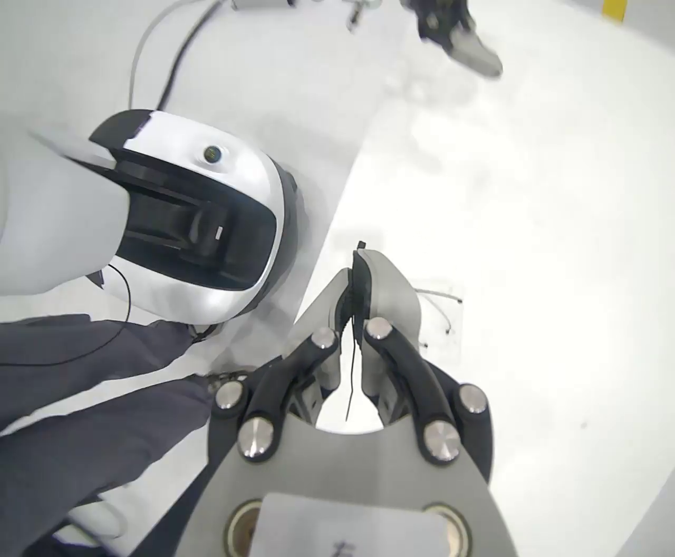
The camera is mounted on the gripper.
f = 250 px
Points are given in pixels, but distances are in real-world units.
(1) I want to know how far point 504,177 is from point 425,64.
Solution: 17.6 centimetres
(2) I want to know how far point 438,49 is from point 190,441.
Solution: 161.5 centimetres
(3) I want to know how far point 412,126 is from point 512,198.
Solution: 15.4 centimetres
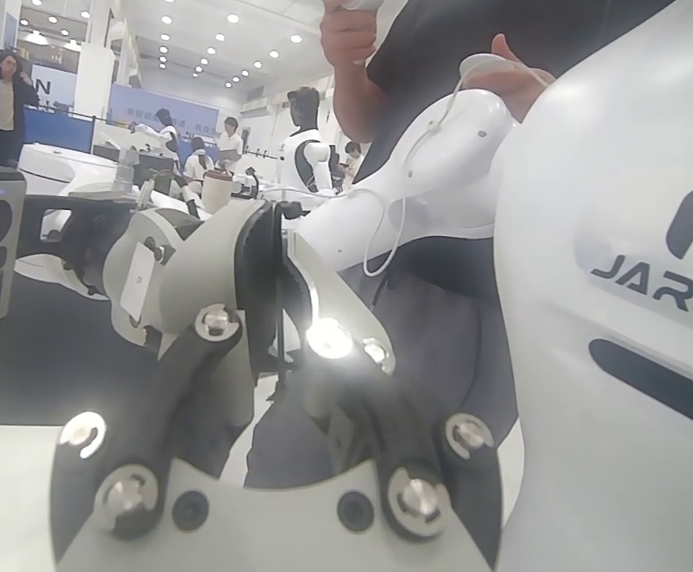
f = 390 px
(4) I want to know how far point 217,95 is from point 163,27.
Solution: 168.5 centimetres
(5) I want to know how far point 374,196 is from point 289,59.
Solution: 748.9 centimetres
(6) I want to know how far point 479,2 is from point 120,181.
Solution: 69.5 centimetres
